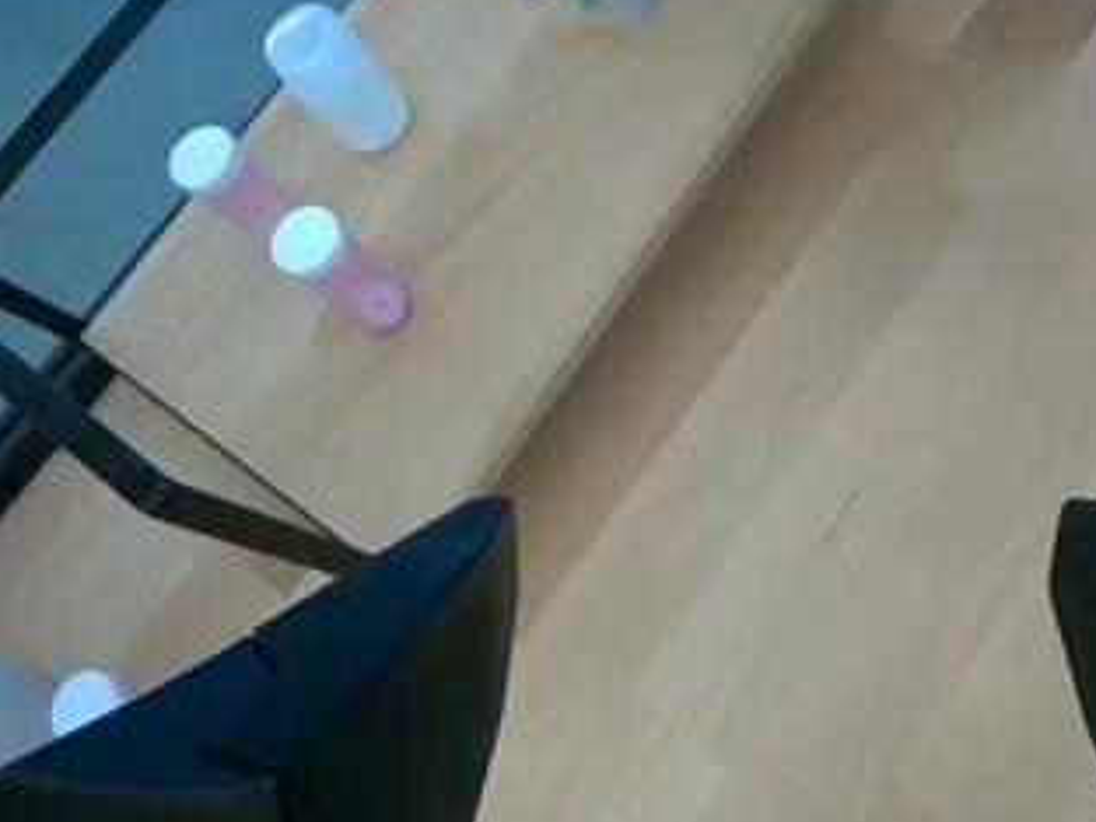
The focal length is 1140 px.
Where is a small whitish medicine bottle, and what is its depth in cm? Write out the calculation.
Location: (330, 68)
Edges: (283, 16), (394, 143)
Size in the image = √((394 − 283)² + (143 − 16)²) = 169 px
Physical size ≈ 6.5 cm
Depth = focal length × physical size ÷ size in the image = 1140 × 6.5 ÷ 169 = 43.8 cm
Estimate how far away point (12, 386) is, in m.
0.305
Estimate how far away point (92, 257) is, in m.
1.702
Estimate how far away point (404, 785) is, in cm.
7.8
